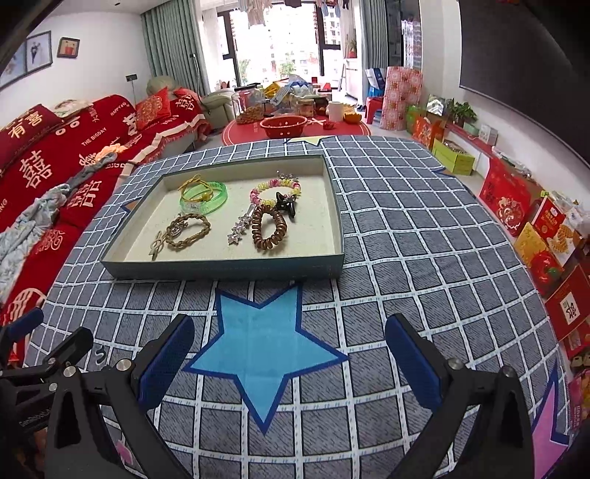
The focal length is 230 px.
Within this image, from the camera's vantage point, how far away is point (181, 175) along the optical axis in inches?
13.91

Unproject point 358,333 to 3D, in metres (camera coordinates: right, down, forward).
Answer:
(0.058, 0.068, 0.174)

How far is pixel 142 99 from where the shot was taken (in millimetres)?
1957

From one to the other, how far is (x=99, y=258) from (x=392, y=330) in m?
0.395

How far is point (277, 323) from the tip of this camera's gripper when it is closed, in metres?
0.065

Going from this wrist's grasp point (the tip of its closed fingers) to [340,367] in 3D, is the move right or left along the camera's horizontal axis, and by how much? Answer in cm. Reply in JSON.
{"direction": "right", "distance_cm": 3.9}

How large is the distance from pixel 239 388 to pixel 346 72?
15.696 ft

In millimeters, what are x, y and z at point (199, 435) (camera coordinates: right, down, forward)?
(-69, 141, 121)

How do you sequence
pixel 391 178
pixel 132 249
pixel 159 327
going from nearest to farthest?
1. pixel 159 327
2. pixel 132 249
3. pixel 391 178

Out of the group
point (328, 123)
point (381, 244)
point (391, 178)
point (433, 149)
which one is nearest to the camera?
point (381, 244)

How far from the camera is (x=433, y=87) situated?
164.0 centimetres

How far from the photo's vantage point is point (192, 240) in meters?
0.264

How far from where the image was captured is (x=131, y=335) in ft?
0.599

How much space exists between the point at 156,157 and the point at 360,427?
1620 mm

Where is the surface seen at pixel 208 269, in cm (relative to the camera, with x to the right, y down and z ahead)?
(-7.6, 1.7, 20.6)

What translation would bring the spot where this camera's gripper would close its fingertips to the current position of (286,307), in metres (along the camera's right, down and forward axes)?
(-0.003, 0.013, 0.068)

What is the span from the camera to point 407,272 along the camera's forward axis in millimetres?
208

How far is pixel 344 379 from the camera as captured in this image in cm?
14.9

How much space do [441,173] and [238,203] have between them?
1.221 ft

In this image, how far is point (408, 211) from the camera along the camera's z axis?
272 mm

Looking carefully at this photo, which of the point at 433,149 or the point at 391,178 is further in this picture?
the point at 433,149

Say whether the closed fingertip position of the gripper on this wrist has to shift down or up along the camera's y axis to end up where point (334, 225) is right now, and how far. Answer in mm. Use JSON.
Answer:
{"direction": "up", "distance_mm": 66}

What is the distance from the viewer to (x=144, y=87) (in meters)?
1.961

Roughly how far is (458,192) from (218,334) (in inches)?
15.96

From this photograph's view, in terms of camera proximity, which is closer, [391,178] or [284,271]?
[284,271]

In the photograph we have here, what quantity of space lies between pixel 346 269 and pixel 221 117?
99.80 inches

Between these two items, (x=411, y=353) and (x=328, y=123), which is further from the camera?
(x=328, y=123)
